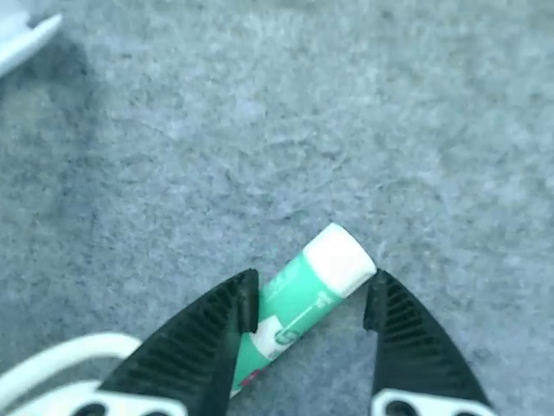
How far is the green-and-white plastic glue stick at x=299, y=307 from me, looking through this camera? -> 0.121 metres
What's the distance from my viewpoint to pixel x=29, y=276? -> 0.152 metres
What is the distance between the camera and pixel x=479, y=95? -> 0.114 metres
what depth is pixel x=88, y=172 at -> 0.141 metres
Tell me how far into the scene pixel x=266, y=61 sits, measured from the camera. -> 0.124 metres
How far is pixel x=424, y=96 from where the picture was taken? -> 0.117 metres
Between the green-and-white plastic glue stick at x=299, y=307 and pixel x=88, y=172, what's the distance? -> 0.090 metres
